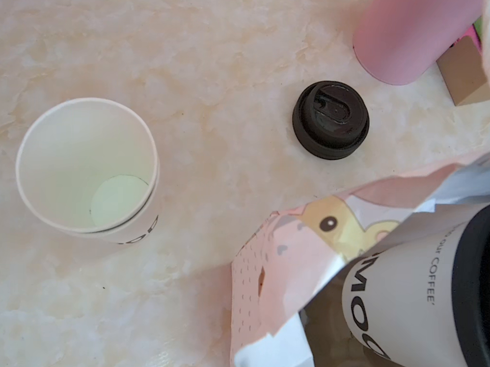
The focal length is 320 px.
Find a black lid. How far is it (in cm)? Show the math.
Position in the image: (329, 112)
Edge pixels: (296, 103), (365, 137)
Span in the image = √((365 - 296)² + (137 - 103)²) = 77 px
Real span ≈ 8.6 cm
Distance from the camera = focal length × real span / span in the image = 320 × 8.6 / 77 = 35.7 cm
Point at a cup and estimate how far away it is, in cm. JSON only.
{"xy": [72, 138], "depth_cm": 24.4}
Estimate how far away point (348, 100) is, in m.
0.373
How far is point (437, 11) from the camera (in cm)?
31.3
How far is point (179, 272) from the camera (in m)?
0.326
